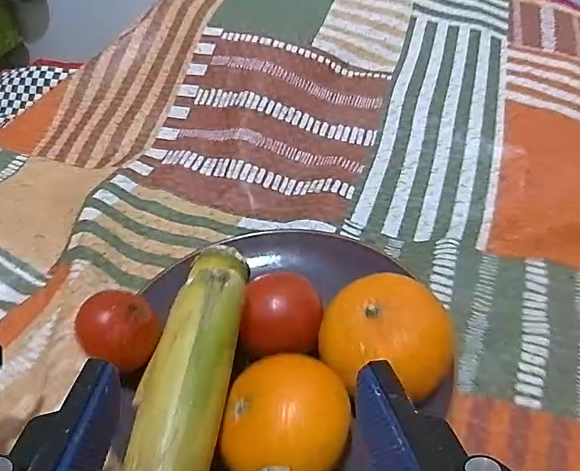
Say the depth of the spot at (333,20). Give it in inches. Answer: around 19.3 inches
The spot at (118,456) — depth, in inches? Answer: around 8.8 inches
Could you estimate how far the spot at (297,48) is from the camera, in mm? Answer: around 457 millimeters
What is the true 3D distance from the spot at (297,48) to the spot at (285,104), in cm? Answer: around 6.9 centimeters
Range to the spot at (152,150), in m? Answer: around 0.437 meters
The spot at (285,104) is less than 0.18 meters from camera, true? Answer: no
